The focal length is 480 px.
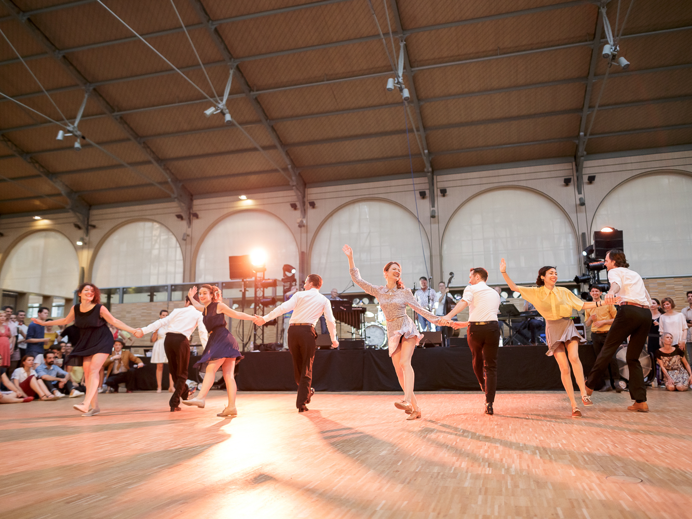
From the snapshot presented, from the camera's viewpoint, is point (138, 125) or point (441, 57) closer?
point (441, 57)

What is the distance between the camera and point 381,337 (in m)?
11.4

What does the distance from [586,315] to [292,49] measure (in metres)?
9.46

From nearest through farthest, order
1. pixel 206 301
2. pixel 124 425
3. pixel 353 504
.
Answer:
pixel 353 504 < pixel 124 425 < pixel 206 301

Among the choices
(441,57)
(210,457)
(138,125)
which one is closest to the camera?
(210,457)

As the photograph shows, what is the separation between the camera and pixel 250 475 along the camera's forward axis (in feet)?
7.53

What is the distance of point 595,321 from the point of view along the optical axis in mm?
6682

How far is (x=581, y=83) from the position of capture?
40.7 ft

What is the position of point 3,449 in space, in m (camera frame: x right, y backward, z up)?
(-2.23, -3.22, -1.24)

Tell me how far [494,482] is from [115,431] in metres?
3.24

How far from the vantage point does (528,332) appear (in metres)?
11.5

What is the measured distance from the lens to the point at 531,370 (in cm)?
752

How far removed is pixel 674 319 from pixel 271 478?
25.2ft

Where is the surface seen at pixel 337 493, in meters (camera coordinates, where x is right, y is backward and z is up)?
(-0.03, -1.97, -0.96)

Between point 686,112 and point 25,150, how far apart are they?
20.2m

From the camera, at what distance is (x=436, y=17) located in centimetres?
1130

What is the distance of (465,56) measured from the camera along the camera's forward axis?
12117 mm

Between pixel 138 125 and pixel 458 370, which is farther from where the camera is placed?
pixel 138 125

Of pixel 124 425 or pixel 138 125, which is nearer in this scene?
pixel 124 425

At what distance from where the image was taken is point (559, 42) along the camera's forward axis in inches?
456

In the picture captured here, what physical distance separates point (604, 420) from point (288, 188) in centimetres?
1400

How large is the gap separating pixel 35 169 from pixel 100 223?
111 inches

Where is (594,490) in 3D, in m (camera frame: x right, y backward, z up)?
(1.01, -1.94, -0.94)
